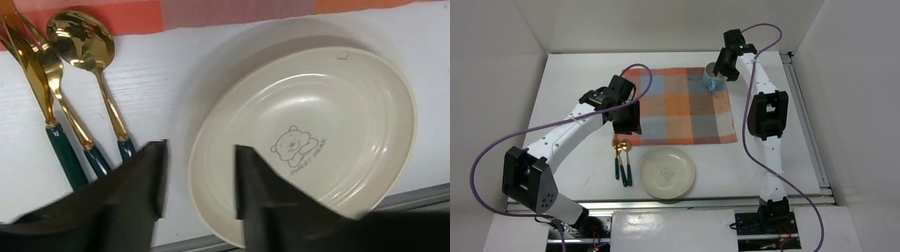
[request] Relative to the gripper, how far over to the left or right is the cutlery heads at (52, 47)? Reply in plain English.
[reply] Should be 9.4 cm left.
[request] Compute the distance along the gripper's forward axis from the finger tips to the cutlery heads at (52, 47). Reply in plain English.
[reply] 9.4 cm more.
